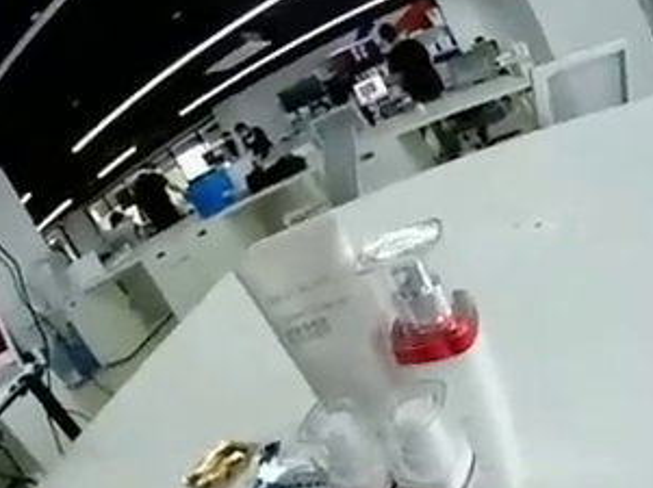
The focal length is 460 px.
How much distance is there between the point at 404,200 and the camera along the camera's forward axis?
3.177 ft

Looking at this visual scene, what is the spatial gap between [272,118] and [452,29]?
2577 millimetres

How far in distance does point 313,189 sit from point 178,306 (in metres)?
1.22

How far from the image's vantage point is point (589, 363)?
0.966ft

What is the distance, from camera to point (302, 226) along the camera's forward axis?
20.6 centimetres

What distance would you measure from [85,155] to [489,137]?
4514 millimetres

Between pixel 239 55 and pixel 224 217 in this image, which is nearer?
pixel 224 217

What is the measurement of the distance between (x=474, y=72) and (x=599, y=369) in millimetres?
3874

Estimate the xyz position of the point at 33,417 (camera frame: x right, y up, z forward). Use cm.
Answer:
(-131.4, -73.5, 164.9)

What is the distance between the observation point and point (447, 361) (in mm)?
183

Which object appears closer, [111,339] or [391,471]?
[391,471]

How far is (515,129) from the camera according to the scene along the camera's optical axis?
10.469 ft

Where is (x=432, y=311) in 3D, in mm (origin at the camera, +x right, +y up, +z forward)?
(44, -27, 187)

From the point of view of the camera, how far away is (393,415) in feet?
0.54

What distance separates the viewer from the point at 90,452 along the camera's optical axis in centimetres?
54.8

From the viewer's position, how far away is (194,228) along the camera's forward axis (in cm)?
286.6

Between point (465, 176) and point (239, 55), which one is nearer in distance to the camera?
point (465, 176)

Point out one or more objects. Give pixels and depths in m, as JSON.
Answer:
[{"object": "tube", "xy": [306, 304], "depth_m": 0.212}]
